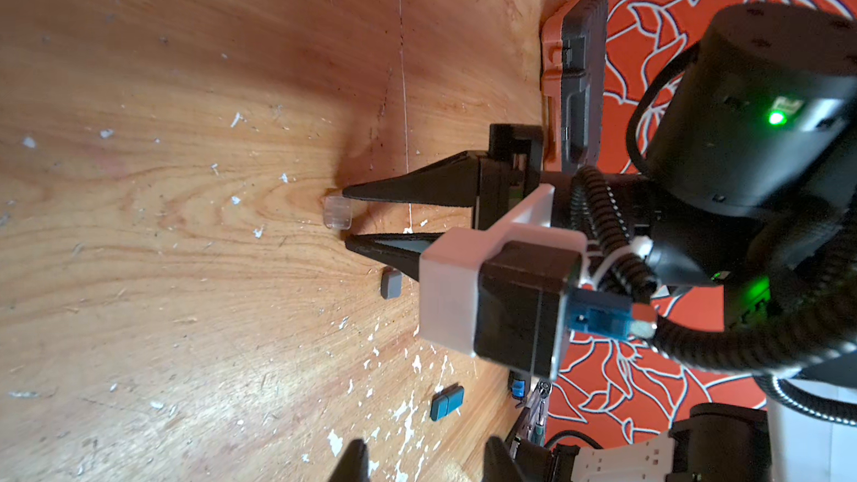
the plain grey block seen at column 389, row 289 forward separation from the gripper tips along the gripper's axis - 0.151 meters.
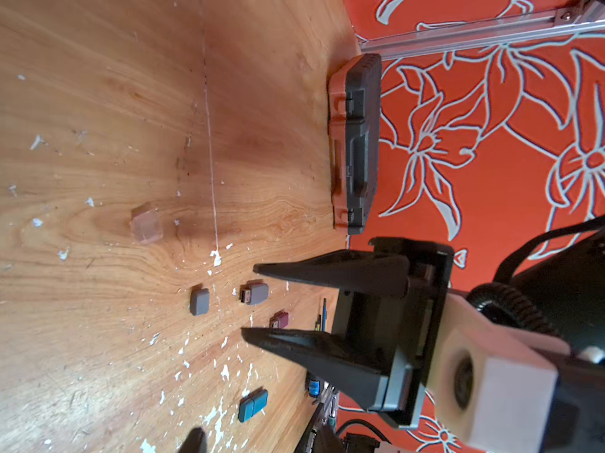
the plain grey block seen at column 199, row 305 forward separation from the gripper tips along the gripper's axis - 0.133 meters.
